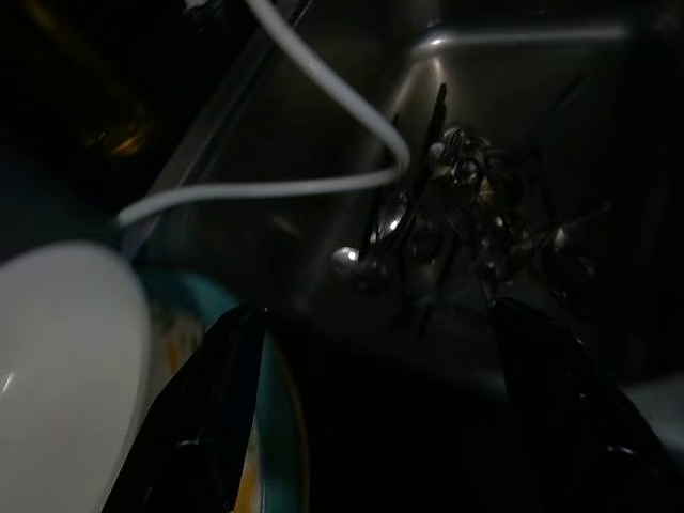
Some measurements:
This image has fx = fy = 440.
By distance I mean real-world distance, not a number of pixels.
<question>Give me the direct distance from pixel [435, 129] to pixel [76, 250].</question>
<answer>The distance is about 45.4 centimetres.</answer>
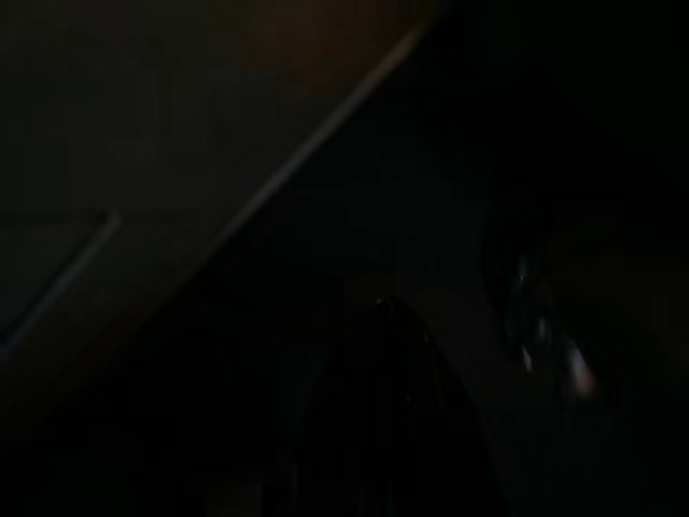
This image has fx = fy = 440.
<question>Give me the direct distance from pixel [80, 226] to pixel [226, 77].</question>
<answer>The distance is about 17.4 centimetres.</answer>
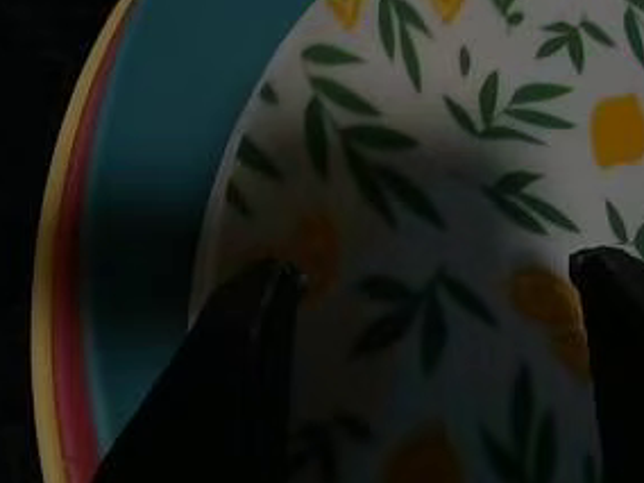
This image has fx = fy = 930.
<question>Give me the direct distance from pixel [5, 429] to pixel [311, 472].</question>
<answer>The distance is about 5.1 centimetres.</answer>
